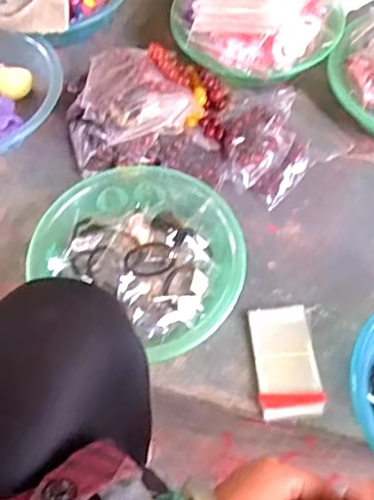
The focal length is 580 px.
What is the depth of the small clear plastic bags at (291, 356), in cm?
65.6
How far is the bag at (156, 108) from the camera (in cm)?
76.0
